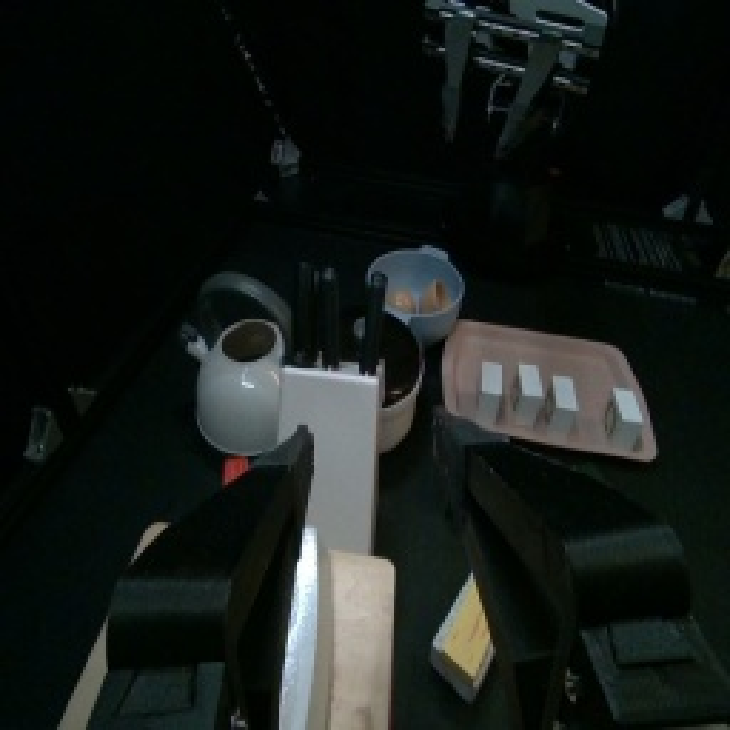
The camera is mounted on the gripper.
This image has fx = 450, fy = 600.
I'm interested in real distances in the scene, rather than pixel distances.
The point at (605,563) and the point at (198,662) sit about 66 mm from each other.
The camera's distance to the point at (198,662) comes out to 69 mm.
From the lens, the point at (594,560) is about 72 mm away.
